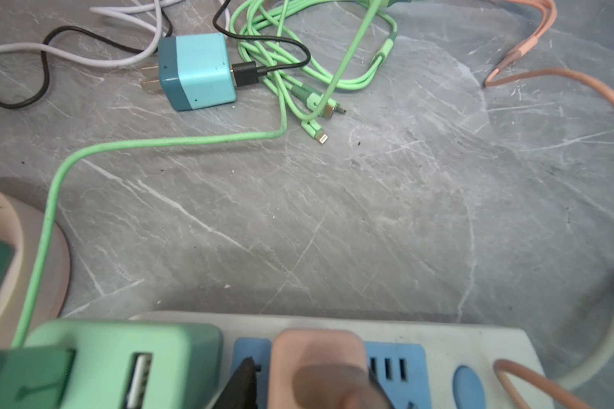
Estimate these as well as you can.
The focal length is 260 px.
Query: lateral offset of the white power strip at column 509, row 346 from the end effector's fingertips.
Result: 9.4 cm to the right
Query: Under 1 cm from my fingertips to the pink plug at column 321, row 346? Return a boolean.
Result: false
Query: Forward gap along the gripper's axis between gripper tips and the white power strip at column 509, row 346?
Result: 1.7 cm
